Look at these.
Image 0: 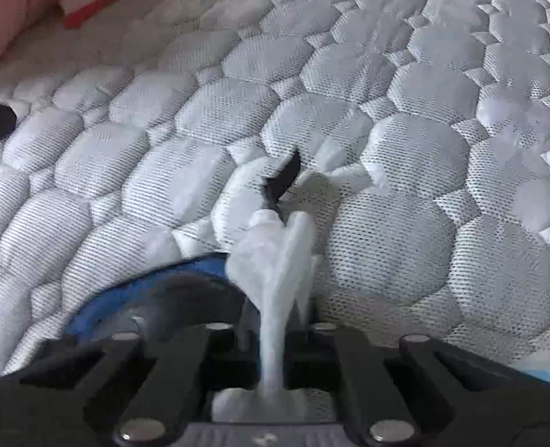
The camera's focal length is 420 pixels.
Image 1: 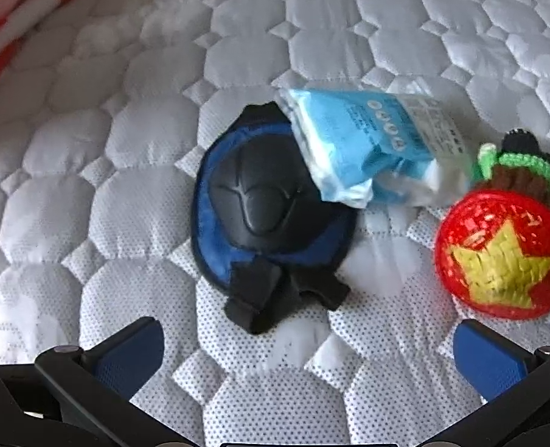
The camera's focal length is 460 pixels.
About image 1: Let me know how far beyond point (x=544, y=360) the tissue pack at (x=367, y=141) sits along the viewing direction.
14.8 centimetres.

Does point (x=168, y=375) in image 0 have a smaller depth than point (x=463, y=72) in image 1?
Yes.

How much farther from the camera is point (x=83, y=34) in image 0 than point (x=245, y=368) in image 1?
17.6 centimetres.

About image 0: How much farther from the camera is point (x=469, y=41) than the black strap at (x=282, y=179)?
8.9 centimetres.

